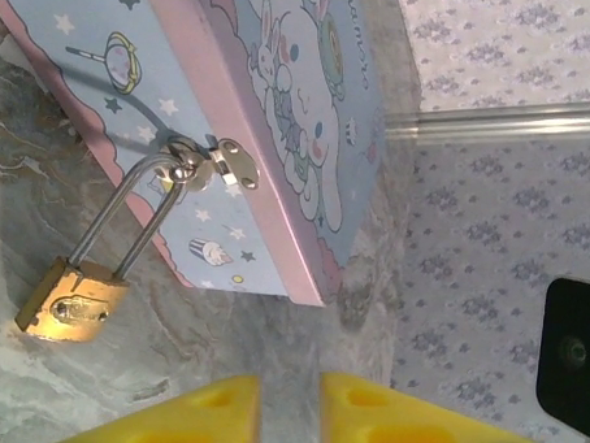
[request] In terms of distance to the camera, which is greater: the spot at [556, 108] or the spot at [11, 311]?
[reply] spot at [556, 108]
[request] How far is the pale blue tin located at [247, 66] from me, looking through this camera in cm?
[reply] 15.1
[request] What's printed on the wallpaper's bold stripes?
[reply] It has small flowers, not stripes
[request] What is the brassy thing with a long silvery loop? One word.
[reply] Padlock
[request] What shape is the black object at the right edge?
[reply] Rectangular with rounded corners
